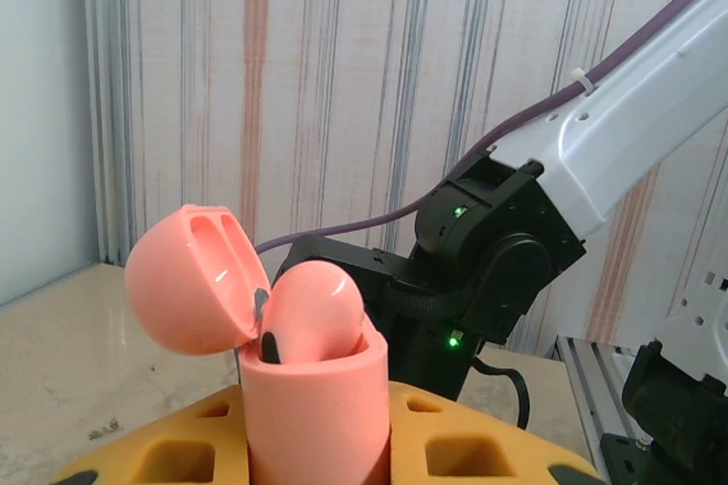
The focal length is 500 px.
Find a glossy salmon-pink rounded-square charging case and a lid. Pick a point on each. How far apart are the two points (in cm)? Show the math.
Glossy salmon-pink rounded-square charging case: pixel (316, 408), depth ≈ 6.3 cm
Lid: pixel (195, 271), depth ≈ 7.1 cm
Gap in the image plane ≈ 2.4 cm
Depth gap = 7.1 − 6.3 = 0.8 cm
Total distance = √(gap in the image plane² + depth gap²) = √(2.4² + 0.8²) = 2.5 cm
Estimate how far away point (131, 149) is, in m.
0.83
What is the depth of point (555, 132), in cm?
26.3
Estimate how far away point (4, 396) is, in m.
0.49
